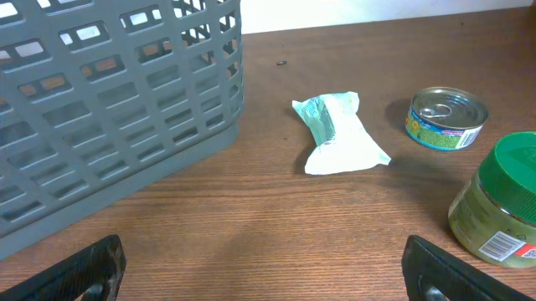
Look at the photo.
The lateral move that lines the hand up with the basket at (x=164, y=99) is 9.2 centimetres left.
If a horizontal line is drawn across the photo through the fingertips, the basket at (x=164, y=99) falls above it.
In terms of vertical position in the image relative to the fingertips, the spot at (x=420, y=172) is further up.
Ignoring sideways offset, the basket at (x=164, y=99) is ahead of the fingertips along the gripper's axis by 16.8 centimetres.
